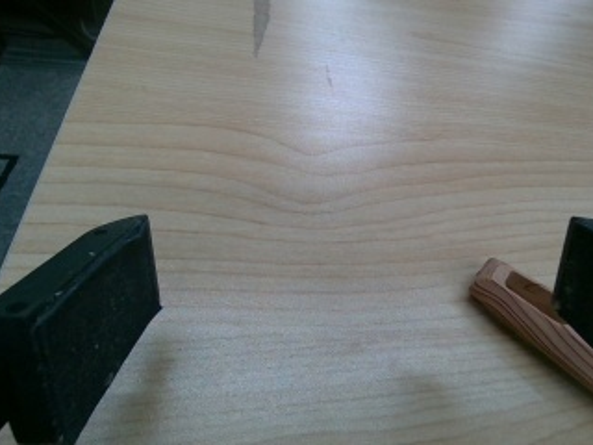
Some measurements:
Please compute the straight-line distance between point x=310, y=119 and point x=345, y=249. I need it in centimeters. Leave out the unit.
6.6
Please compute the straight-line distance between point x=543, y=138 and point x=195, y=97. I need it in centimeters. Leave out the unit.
16.3
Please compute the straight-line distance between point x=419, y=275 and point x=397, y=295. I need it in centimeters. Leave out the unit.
1.2
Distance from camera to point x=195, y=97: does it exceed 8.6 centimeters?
yes
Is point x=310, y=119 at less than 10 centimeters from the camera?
no
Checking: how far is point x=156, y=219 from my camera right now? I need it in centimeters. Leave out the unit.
13.2
